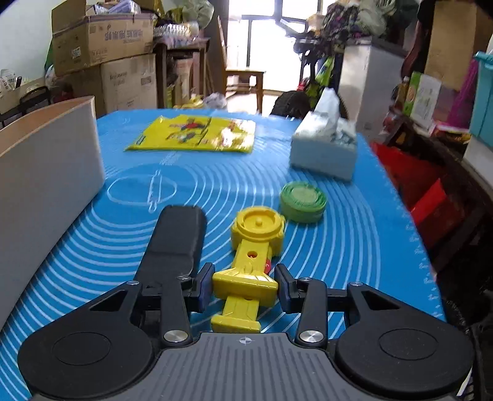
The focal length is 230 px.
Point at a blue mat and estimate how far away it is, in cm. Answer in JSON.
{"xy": [234, 173], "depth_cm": 29.7}
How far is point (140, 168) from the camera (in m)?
0.30
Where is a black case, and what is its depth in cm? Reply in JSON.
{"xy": [179, 234], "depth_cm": 19.1}
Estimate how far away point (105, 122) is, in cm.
48.1
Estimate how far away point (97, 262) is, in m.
0.18
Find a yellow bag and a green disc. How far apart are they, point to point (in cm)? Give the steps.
Yellow bag: pixel (194, 134), depth ~ 38.2 cm
Green disc: pixel (303, 202), depth ~ 22.5 cm
Difference in the image plane ~ 19.8 cm
Depth difference = 38.2 - 22.5 = 15.7 cm
Distance = sqrt(difference in the image plane**2 + depth difference**2) = sqrt(19.8**2 + 15.7**2) = 25.3 cm
